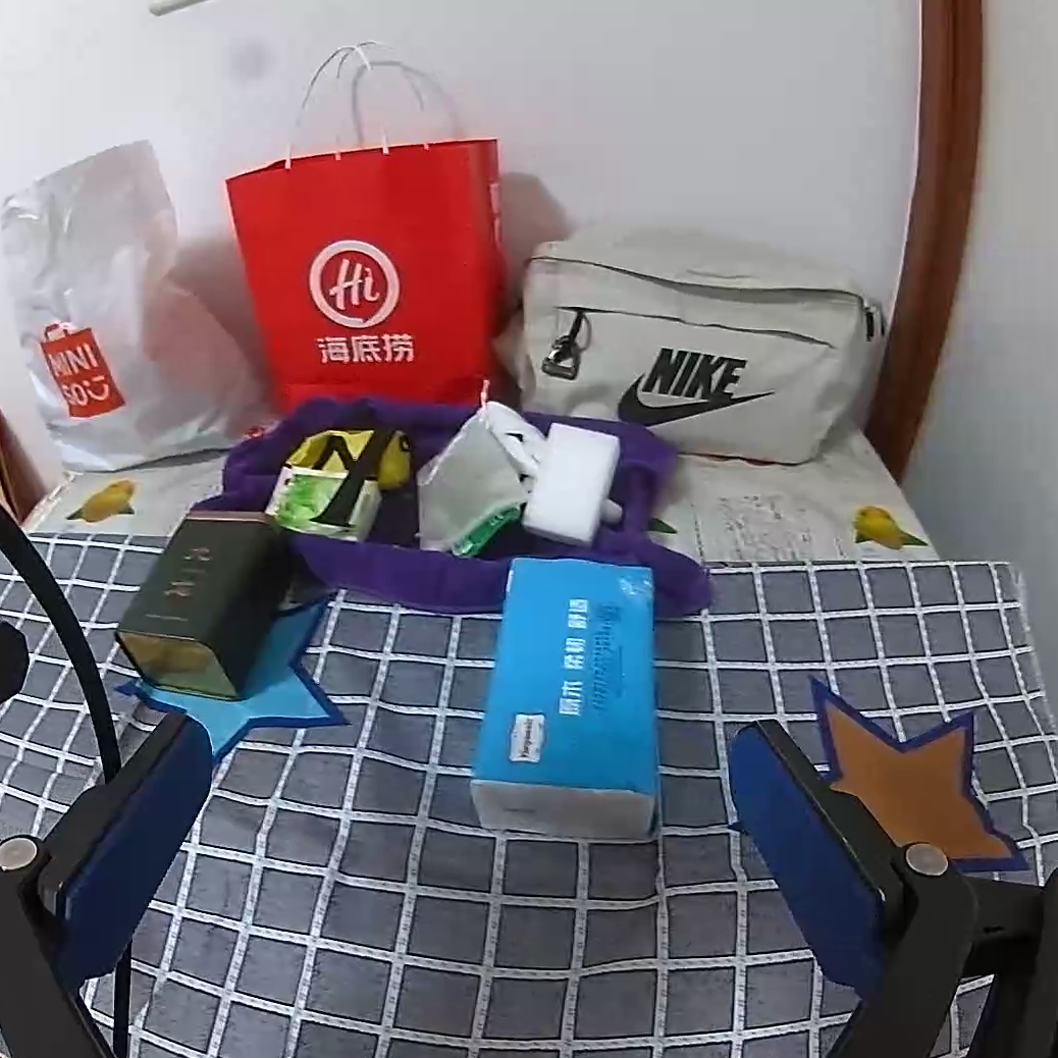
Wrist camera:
What distance separates the blue tissue pack seen at (571, 695) from the white sponge seen at (567, 484) in inches? Tell me briefly. -> Close to 7.0 inches.
I'm curious how wide the white sponge is. Measure in inches. Answer in a sentence. -> That'd be about 2.1 inches.
The purple towel or the blue tissue pack: which one is nearer the camera? Answer in a sentence. -> I'd say the blue tissue pack.
Estimate the camera's range to the dark green tin. Measure in inches. Answer in a sentence. -> The depth is 14.2 inches.
how far apart the dark green tin seen at (202, 602) and the purple towel seen at (487, 572)
Measure in inches. Tell me briefly. -> Just about 7.2 inches.
